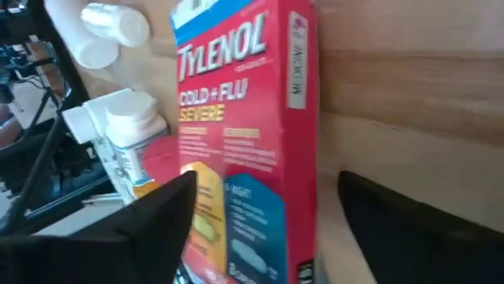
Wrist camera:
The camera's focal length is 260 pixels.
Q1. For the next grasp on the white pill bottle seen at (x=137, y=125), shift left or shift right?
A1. Left.

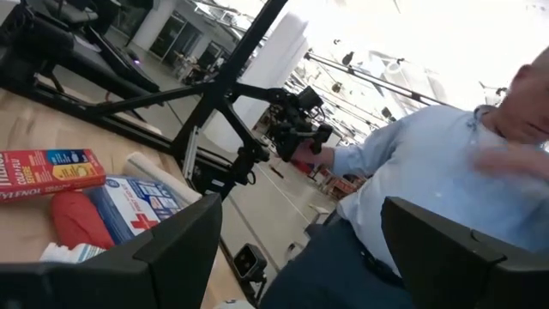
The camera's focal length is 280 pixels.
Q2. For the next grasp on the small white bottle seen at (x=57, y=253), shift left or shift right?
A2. Left.

